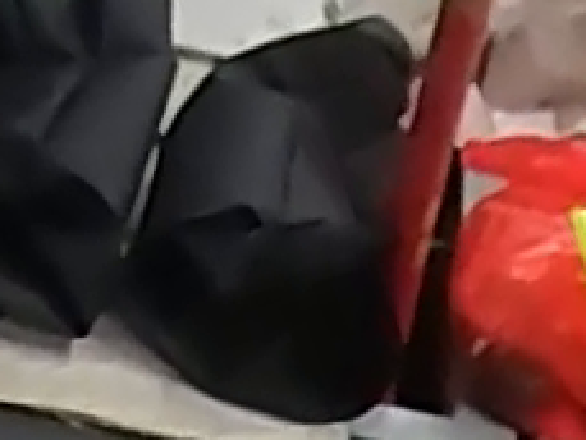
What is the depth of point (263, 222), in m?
0.796
